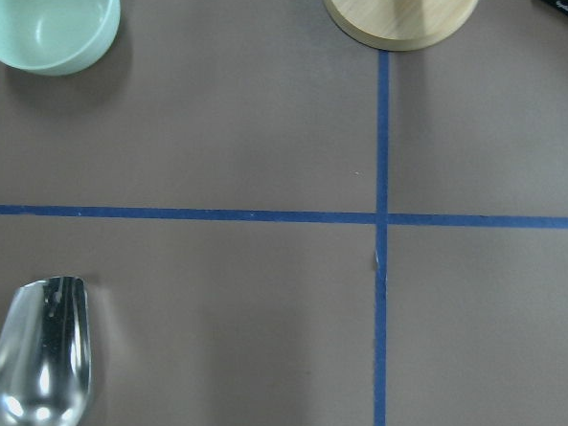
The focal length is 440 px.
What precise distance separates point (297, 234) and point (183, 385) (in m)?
0.17

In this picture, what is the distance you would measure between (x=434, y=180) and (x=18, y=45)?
41.4 cm

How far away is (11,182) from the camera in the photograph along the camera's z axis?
0.44m

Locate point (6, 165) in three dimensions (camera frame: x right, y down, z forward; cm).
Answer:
(-27.9, -4.8, 44.2)

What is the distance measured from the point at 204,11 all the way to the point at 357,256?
11.09 inches

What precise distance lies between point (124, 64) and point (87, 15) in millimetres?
61

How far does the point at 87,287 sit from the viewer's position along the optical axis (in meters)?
0.42

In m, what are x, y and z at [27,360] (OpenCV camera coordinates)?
(-0.231, 0.133, 0.396)

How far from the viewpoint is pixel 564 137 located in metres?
0.39

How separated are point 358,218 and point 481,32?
20.6 centimetres

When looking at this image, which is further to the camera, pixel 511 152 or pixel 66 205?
pixel 66 205

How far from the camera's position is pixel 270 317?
399 millimetres

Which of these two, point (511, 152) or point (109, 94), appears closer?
point (511, 152)

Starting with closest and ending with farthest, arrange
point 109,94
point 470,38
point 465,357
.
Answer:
point 465,357 → point 470,38 → point 109,94

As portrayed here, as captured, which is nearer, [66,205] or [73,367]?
[73,367]

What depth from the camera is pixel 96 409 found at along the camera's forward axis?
0.41 meters

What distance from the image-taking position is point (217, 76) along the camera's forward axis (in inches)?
16.89

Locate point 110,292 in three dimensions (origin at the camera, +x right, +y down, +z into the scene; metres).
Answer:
(-0.164, 0.075, 0.418)

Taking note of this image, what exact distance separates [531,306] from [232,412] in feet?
0.90

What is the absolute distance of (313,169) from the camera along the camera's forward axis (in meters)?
0.41

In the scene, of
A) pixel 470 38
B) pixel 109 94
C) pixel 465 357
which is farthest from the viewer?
pixel 109 94

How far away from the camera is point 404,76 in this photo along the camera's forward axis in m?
0.41

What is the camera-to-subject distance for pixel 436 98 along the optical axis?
15.96 inches
